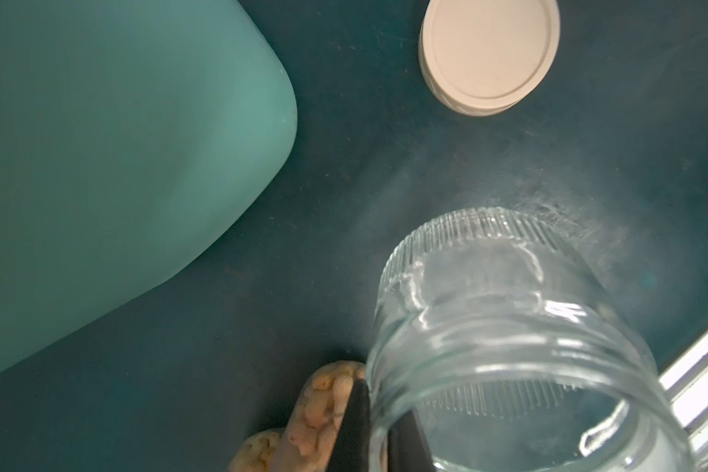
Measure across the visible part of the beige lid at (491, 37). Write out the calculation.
True size ~ 7.9 cm
Opposite edges: (420, 37), (558, 37)
Apparent size = 558 - 420 = 138 px
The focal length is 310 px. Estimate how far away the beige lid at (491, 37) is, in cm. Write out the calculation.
Depth = focal length * true size / apparent size = 310 * 7.9 / 138 = 17.7 cm
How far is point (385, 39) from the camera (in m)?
0.198
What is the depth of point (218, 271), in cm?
22.1
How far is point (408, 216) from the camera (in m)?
0.212
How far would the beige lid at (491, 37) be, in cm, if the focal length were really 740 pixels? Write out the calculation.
Depth = focal length * true size / apparent size = 740 * 7.9 / 138 = 42.4 cm
